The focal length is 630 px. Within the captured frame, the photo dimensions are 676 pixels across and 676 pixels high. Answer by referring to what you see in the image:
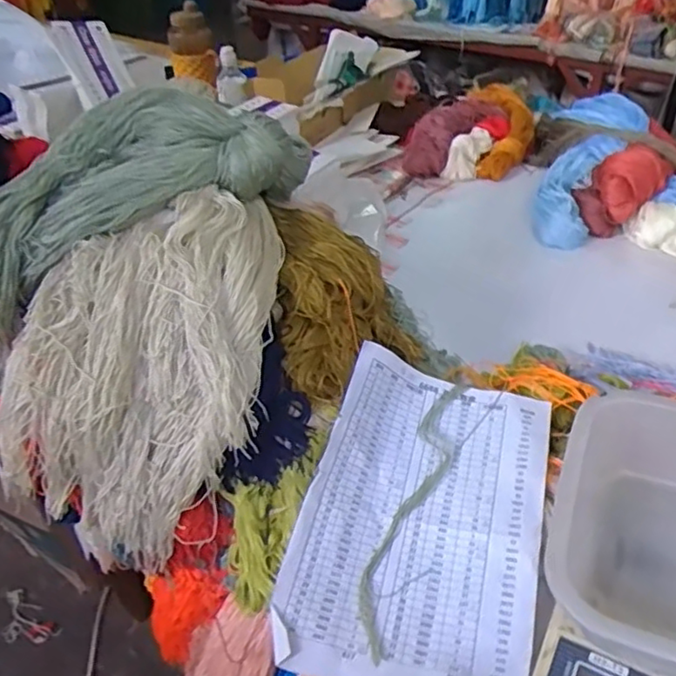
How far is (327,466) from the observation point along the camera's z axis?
21.78 inches

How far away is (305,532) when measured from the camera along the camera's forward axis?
0.529 meters

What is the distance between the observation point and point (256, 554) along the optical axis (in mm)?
537

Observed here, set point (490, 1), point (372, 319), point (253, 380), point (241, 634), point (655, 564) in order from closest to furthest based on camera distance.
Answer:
1. point (655, 564)
2. point (253, 380)
3. point (372, 319)
4. point (241, 634)
5. point (490, 1)

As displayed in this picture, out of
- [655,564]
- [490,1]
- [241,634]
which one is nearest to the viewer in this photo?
[655,564]

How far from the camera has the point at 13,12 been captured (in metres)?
1.504

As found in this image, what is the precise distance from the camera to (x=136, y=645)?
1.148 meters

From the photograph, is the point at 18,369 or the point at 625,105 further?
the point at 625,105

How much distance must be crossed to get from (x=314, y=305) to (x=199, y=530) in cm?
21.9

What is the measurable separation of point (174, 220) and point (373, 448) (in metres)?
0.267

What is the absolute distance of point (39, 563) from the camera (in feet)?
4.271

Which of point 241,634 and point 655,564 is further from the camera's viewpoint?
point 241,634

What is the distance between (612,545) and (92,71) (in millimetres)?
989

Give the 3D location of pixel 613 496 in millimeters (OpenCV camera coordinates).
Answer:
(212, 122, 468)

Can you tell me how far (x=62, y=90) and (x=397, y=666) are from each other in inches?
36.45

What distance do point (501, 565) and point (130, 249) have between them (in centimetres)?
40.8

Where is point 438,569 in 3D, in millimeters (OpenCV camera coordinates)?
(84, 193, 512)

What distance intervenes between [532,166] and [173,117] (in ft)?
2.714

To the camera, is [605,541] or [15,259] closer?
[605,541]

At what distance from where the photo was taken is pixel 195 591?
726mm

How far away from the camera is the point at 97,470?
537 mm

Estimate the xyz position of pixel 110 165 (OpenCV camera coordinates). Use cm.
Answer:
(-19.6, -14.8, 55.9)

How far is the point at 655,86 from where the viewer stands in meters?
2.145
